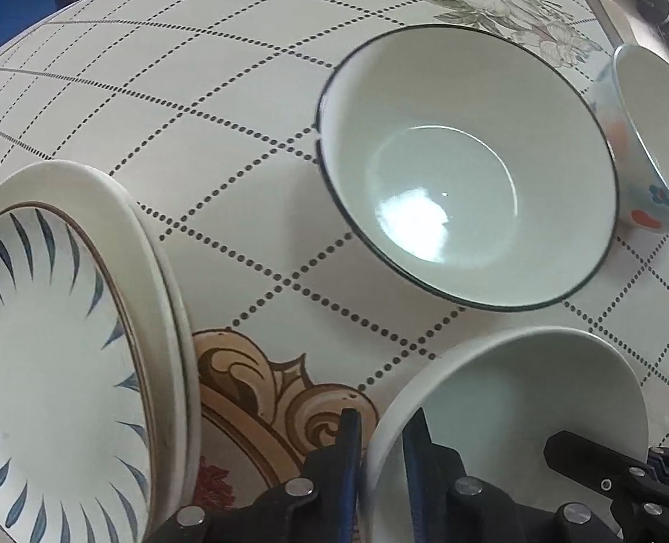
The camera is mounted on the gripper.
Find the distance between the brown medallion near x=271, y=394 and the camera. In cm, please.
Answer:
That's 15 cm.
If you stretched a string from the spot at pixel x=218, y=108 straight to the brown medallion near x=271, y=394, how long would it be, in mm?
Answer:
Close to 146 mm.
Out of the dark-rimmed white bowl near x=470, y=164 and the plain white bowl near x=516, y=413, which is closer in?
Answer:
The plain white bowl is closer.
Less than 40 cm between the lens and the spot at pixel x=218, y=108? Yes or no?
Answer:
yes
